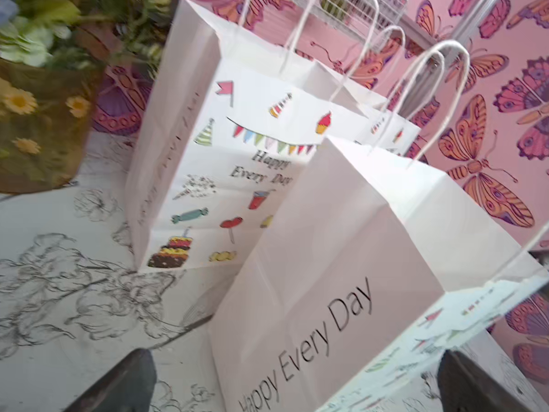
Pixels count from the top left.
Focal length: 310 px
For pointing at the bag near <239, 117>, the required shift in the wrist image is up.
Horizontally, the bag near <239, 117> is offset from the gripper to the left.
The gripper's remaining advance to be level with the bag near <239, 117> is 8.7 inches.
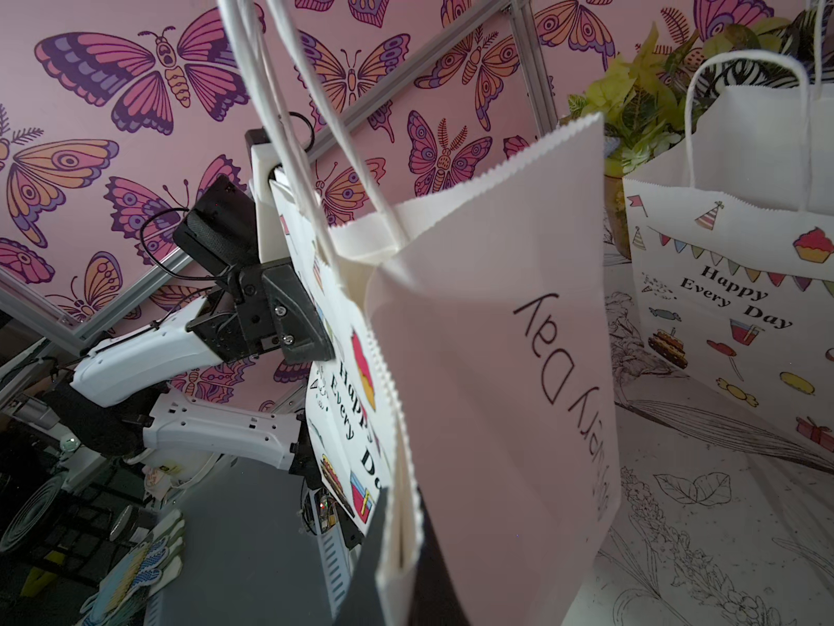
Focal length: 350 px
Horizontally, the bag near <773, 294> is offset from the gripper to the right.
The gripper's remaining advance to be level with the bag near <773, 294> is 7.7 inches.
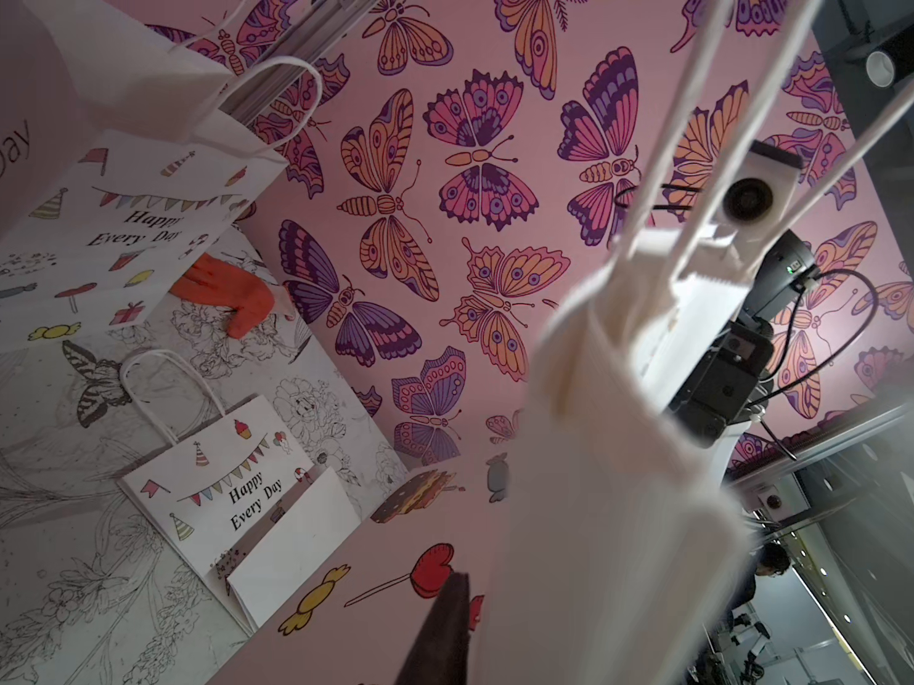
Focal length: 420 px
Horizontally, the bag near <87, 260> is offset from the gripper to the left.
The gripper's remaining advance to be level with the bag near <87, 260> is 10.5 inches.
